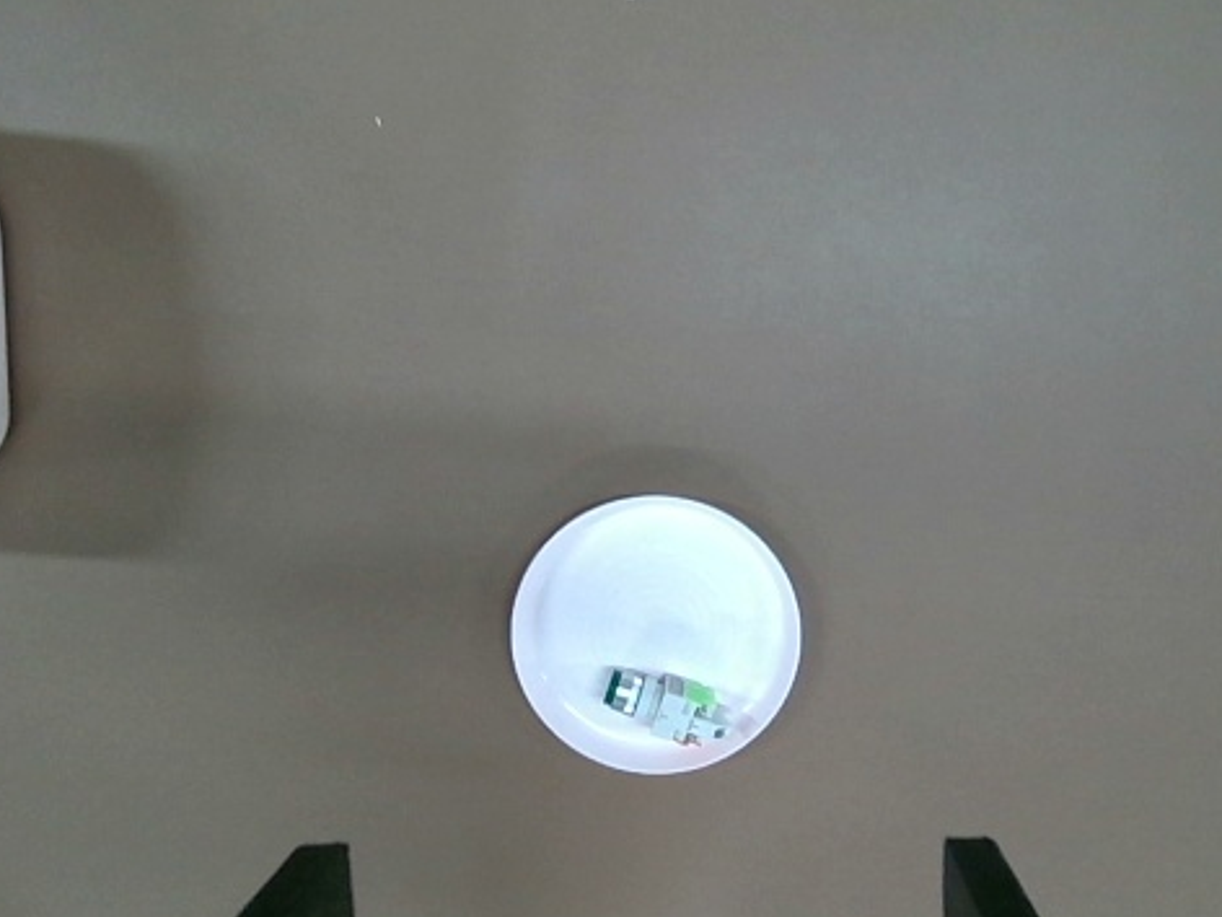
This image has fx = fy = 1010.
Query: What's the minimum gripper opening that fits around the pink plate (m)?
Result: 0.185 metres
